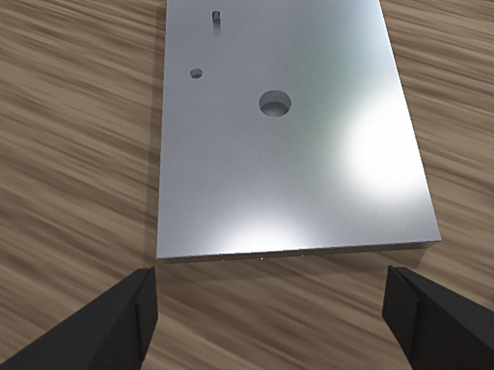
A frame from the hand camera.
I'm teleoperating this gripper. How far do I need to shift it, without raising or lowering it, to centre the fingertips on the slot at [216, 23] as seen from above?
7 inches.
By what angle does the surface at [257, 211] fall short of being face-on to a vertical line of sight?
0°.
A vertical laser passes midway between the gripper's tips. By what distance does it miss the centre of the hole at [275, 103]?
4 inches.
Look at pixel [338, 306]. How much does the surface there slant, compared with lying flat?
0°.
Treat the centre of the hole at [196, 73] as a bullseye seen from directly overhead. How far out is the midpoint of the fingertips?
6 inches.
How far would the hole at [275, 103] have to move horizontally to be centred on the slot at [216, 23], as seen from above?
3 inches.
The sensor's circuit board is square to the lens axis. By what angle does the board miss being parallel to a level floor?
22°.
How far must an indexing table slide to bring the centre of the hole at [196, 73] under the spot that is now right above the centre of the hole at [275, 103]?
2 inches.
